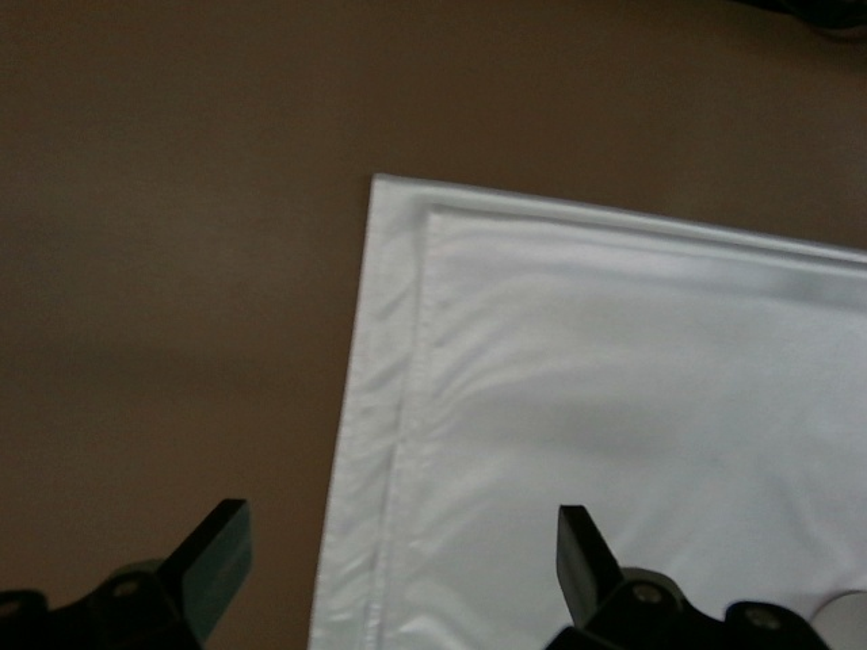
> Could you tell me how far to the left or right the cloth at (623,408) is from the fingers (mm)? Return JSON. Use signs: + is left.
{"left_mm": -149}
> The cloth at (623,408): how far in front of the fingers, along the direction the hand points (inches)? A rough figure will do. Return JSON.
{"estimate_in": 9}
